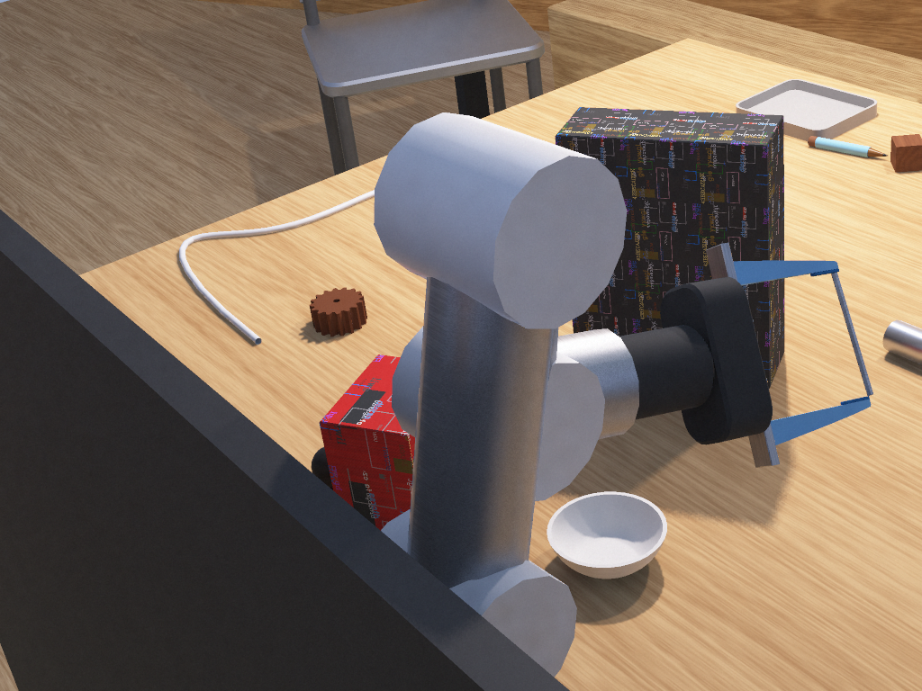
From the camera, the tray at (811, 108) is more distant than the gear at (338, 311) by 1 ft.
The tray at (811, 108) and the point at (27, 246) sit about 4 ft from each other.
Seen from the camera, the bowl at (607, 533) lies at a depth of 3 ft.
The point at (452, 302) sits 2 ft from the camera.
